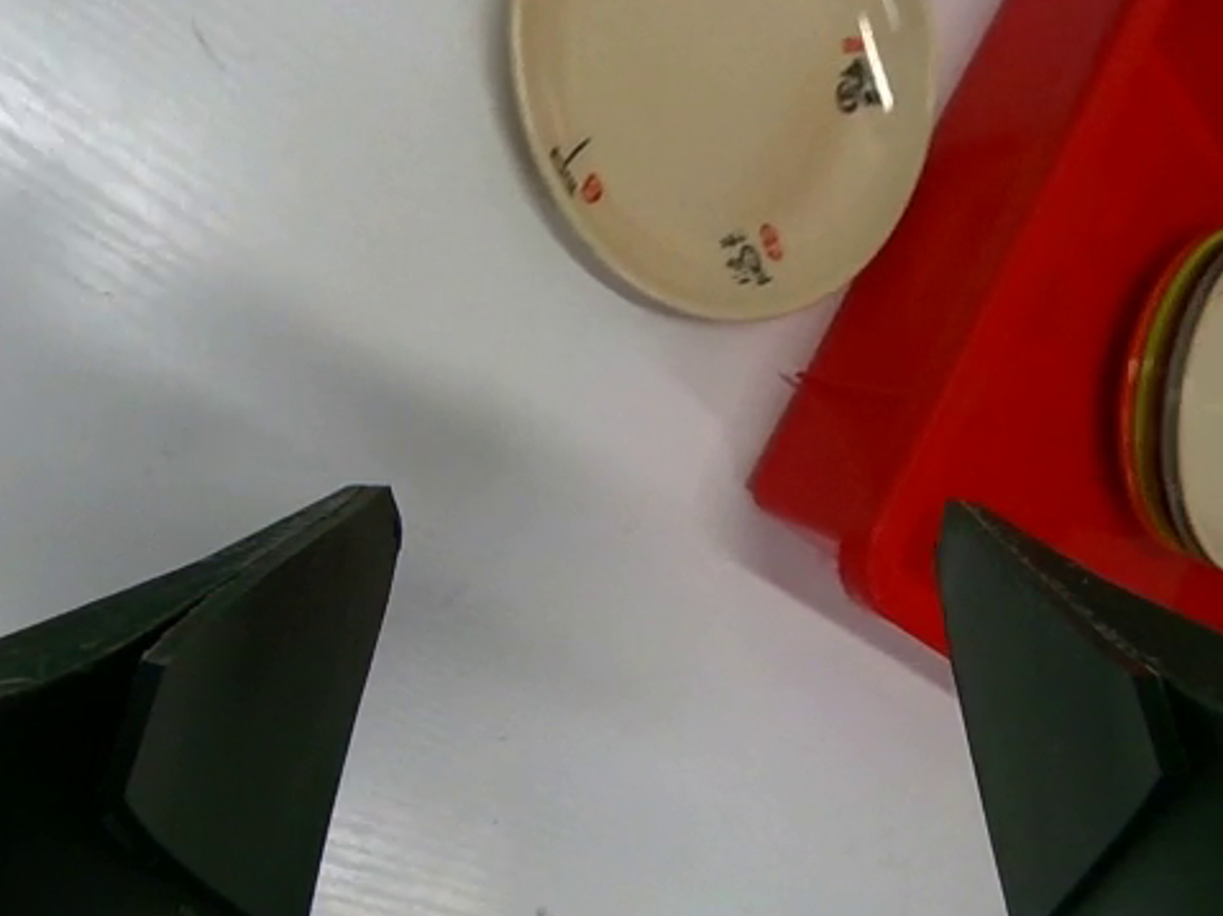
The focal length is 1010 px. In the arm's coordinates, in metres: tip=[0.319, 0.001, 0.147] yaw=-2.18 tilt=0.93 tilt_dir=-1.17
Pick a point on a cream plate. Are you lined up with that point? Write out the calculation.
Cream plate: at (725, 24)
Spot straight below the gripper: (370, 408)
Error right in the image ≈ 0.105 m
Error up in the image ≈ 0.108 m
Image right, in the arm's axes = (cos(yaw), sin(yaw)) = (cos(-2.18), sin(-2.18)) = (-0.572, -0.820)
Image up, in the arm's axes = (-sin(yaw), cos(yaw)) = (0.820, -0.572)
Move = error right × image right + error up × image up = 0.105 × (-0.572, -0.820) + 0.108 × (0.820, -0.572) = (0.029, -0.148) m
Target = tip + move = (0.319, 0.001) + (0.029, -0.148) = (0.348, -0.147) m
Length of the move = √(0.029² + (-0.148)²) = 0.151 m
Lined up (within 0.02 m)? 0.151 ≥ 0.02, so no
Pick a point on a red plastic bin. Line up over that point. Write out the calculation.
Red plastic bin: at (1178, 75)
Spot straight below the gripper: (370, 408)
Error right in the image ≈ 0.342 m
Error up in the image ≈ 0.119 m
Image right, in the arm's axes = (cos(yaw), sin(yaw)) = (cos(-2.18), sin(-2.18)) = (-0.572, -0.820)
Image up, in the arm's axes = (-sin(yaw), cos(yaw)) = (0.820, -0.572)
Move = error right × image right + error up × image up = 0.342 × (-0.572, -0.820) + 0.119 × (0.820, -0.572) = (-0.098, -0.349) m
Target = tip + move = (0.319, 0.001) + (-0.098, -0.349) = (0.221, -0.348) m
Length of the move = √((-0.098)² + (-0.349)²) = 0.362 m
Lined up already (within 0.02 m)? 0.362 ≥ 0.02, so no
